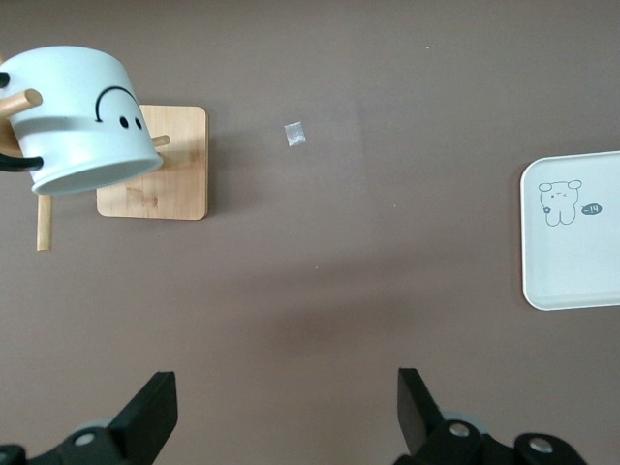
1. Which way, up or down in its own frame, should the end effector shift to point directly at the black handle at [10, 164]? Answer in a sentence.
Move up.
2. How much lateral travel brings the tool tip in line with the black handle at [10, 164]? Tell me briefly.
Close to 176 millimeters left.
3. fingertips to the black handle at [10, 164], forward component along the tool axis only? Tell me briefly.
Close to 74 millimeters.
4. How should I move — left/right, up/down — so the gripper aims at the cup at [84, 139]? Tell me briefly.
Roughly 140 millimeters left and 118 millimeters up.
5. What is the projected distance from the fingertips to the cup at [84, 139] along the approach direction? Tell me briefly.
91 millimeters or so.
